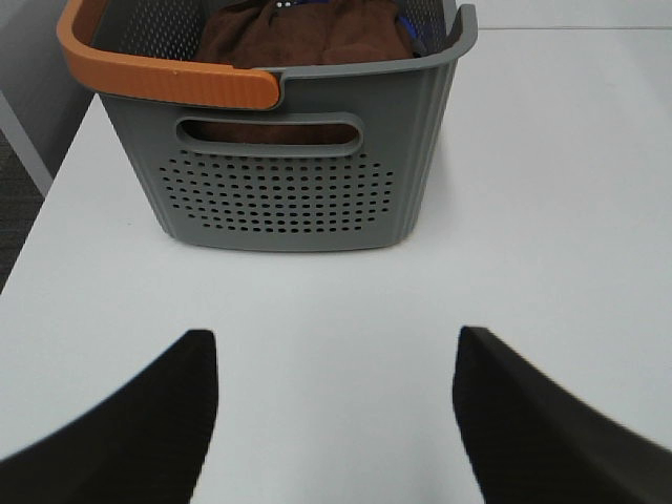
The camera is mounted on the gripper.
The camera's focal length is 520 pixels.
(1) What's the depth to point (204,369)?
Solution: roughly 0.107 metres
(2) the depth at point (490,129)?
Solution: roughly 0.558 metres
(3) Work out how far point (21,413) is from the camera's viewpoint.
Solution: roughly 0.360 metres
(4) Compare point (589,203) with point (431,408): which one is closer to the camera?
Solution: point (431,408)
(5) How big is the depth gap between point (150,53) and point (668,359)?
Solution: roughly 0.082 metres
